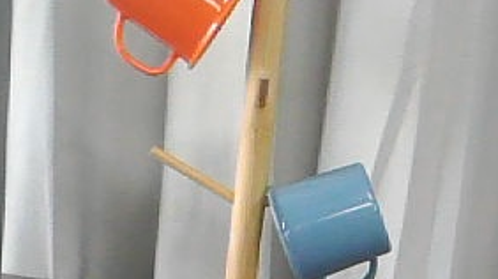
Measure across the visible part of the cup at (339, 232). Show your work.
Physical span: about 6.7 cm
Opposite edges: (284, 251), (381, 219)
Span in the image = sqrt((381 - 284)^2 + (251 - 219)^2) = 102 px
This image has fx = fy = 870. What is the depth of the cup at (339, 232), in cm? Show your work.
Distance = focal length * physical span / span in the image = 870 * 6.7 / 102 = 57.1 cm
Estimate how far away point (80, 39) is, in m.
0.712
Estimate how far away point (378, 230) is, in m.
0.571
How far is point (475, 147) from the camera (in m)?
0.716
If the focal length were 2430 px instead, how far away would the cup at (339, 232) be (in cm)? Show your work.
Distance = focal length * physical span / span in the image = 2430 * 6.7 / 102 = 159.6 cm
